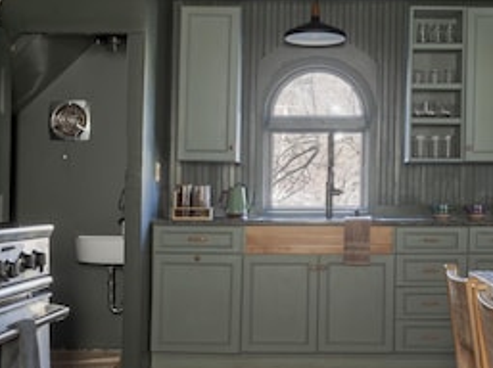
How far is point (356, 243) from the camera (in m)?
4.922
